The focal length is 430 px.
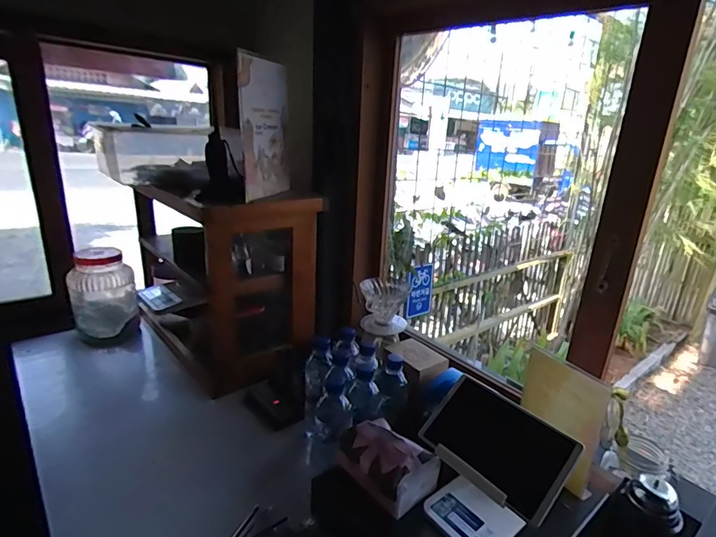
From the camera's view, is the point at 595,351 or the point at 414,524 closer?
the point at 414,524

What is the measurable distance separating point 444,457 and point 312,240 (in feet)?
2.15

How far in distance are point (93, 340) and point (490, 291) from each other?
7.370 ft

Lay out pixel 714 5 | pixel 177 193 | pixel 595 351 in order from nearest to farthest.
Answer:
pixel 595 351, pixel 177 193, pixel 714 5

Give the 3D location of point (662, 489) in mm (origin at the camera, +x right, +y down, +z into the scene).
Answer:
(512, 372, 662)

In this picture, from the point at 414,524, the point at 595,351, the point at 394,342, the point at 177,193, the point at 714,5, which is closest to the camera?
the point at 414,524

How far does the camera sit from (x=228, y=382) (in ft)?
3.53

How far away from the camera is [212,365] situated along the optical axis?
1.11 m

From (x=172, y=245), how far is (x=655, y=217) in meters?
2.57

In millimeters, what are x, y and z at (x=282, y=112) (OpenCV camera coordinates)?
(-168, -359, 1025)

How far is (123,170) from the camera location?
1122 mm

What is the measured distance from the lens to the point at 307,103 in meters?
1.07

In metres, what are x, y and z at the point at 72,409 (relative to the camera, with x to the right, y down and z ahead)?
(-0.594, 0.298, 0.980)

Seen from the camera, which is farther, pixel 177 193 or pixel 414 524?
pixel 177 193

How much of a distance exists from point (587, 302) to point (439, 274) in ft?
5.57

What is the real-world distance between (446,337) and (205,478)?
1.99 metres

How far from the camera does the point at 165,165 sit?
1.21 meters

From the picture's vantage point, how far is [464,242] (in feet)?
8.47

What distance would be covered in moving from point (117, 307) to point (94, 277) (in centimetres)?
11.6

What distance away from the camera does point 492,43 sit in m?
2.17

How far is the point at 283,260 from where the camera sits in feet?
3.73

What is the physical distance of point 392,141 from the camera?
1121 mm

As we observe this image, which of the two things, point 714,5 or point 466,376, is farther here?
point 714,5
